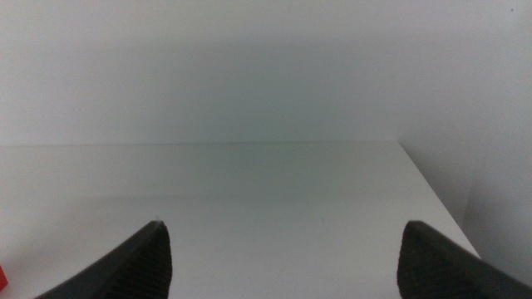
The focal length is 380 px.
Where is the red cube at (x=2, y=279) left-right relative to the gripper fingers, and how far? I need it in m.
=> With respect to the gripper tips, the lateral displacement of the red cube at (x=2, y=279) is 0.252 metres left.
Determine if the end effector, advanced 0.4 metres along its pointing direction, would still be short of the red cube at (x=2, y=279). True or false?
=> false
